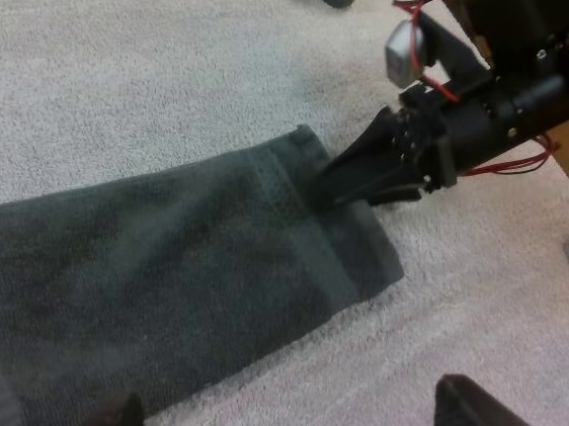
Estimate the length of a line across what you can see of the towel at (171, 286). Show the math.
Physical span ≈ 12.9 cm
Endpoints: (143, 176), (198, 389)
Apparent span = sqrt((198 - 143)^2 + (389 - 176)^2) = 220 px
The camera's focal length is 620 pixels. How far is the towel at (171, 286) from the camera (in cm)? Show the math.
Distance from the camera = focal length * physical span / apparent span = 620 * 12.9 / 220 = 36.4 cm
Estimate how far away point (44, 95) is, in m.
0.370
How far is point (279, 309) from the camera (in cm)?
37.5
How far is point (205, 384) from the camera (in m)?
0.333
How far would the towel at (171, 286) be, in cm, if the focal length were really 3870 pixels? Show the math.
Distance from the camera = focal length * physical span / apparent span = 3870 * 12.9 / 220 = 226.9 cm
